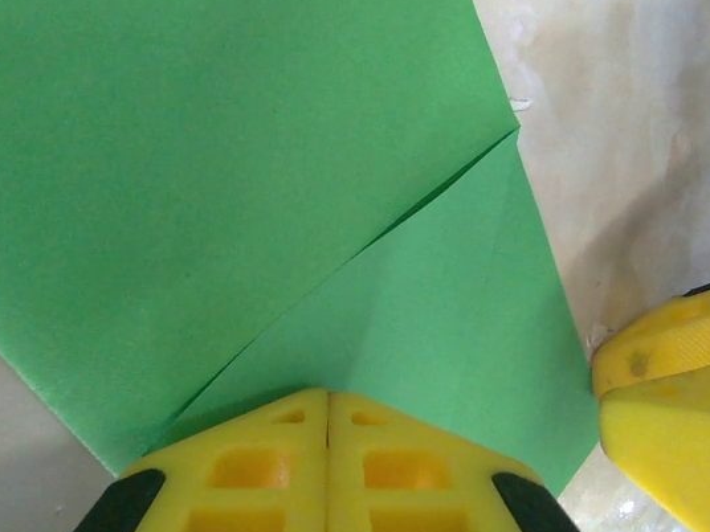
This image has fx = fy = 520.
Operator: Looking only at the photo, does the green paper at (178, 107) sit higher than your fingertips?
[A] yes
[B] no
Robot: [A] yes
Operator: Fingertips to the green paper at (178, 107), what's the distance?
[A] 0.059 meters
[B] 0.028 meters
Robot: [A] 0.059 meters
